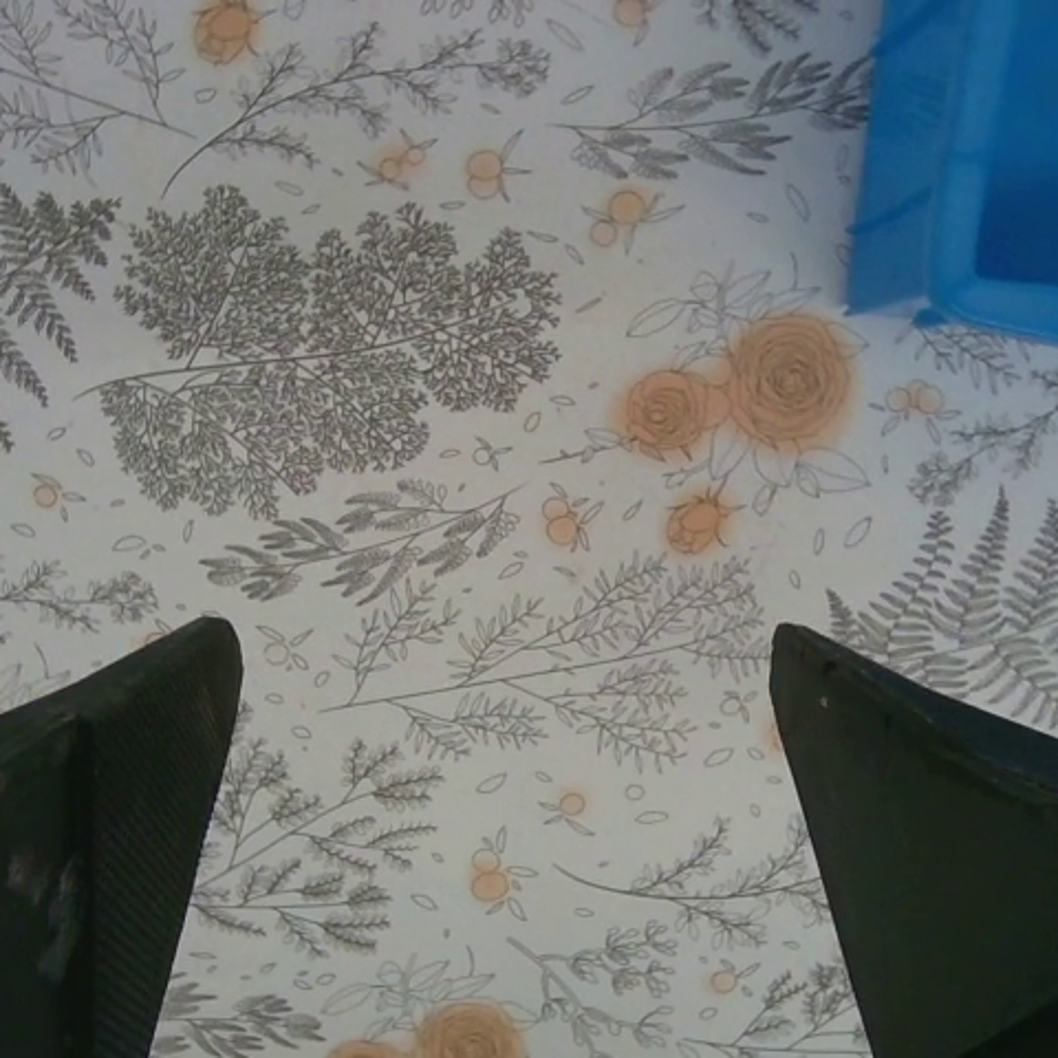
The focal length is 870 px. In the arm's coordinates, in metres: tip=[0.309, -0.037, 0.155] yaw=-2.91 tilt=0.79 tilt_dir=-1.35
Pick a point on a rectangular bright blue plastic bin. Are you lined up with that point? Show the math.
Rectangular bright blue plastic bin: pixel (1034, 186)
Going straight down, the gripper lands at: (499, 553)
Offset right in the picture ~ 0.172 m
Offset up in the picture ~ 0.120 m
Picture right, in the arm's axes = (cos(yaw), sin(yaw)) = (cos(-2.91), sin(-2.91)) = (-0.973, -0.230)
Picture up, in the arm's axes = (-sin(yaw), cos(yaw)) = (0.230, -0.973)
Move = offset right * picture right + offset up * picture up = 0.172 * (-0.973, -0.230) + 0.120 * (0.230, -0.973) = (-0.140, -0.156) m
New position = tip + move = (0.309, -0.037) + (-0.140, -0.156) = (0.169, -0.193) m
Length of the move = sqrt((-0.140)**2 + (-0.156)**2) = 0.210 m
Lined up (within 0.02 m)? 0.210 >= 0.02, so no
